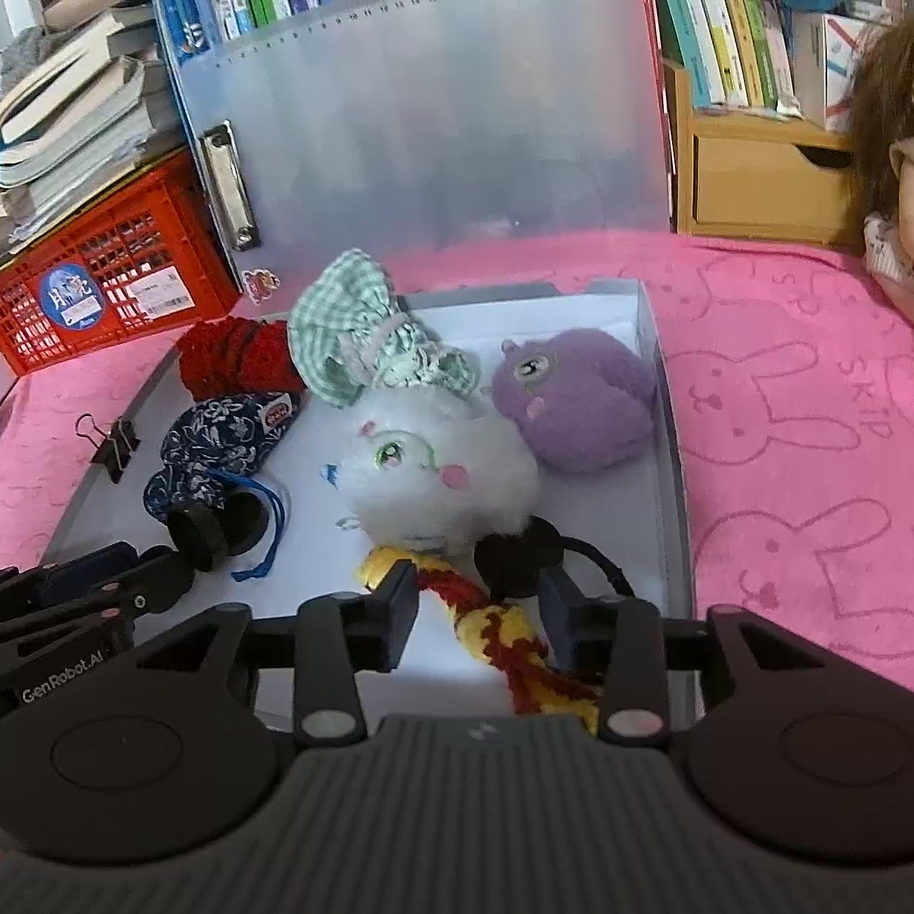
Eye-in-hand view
If something is placed just right of the purple plush @ (582,408) in the picture, is it on the side of the purple plush @ (582,408) that faces the white plush @ (434,472)?
[a] yes
[b] no
b
If a divider were set up midway between the white plush @ (434,472) and the purple plush @ (582,408), which compartment would the white plush @ (434,472) end up in, from the camera's view: left or right?
[a] left
[b] right
a
